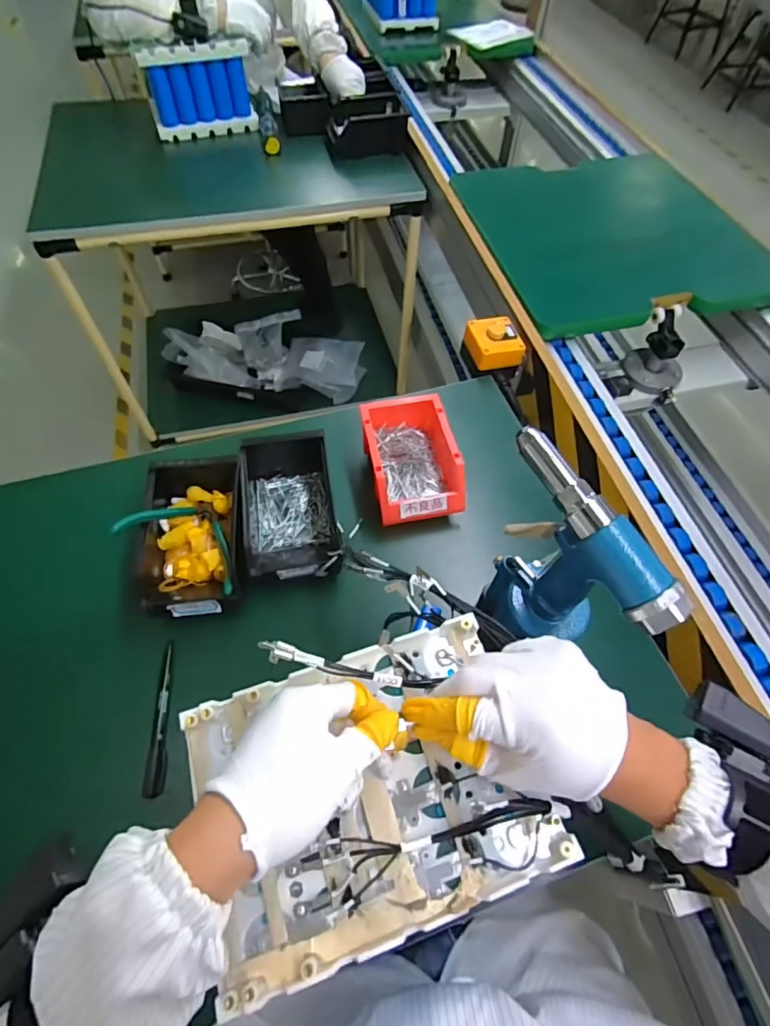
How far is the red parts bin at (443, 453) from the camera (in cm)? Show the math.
Edges: (403, 396), (425, 520)
Actual size across the line of sight ≈ 16.4 cm
Apparent size = √((425 - 403)² + (520 - 396)²) = 126 px
Focal length ≈ 490 px
Depth = focal length · actual size / apparent size = 490 · 16.4 / 126 = 63.8 cm
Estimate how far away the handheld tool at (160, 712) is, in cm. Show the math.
Edges: (172, 642), (148, 799)
Actual size across the line of sight ≈ 16.2 cm
Apparent size = √((172 - 148)² + (799 - 642)²) = 159 px
Depth = focal length · actual size / apparent size = 490 · 16.2 / 159 = 49.9 cm
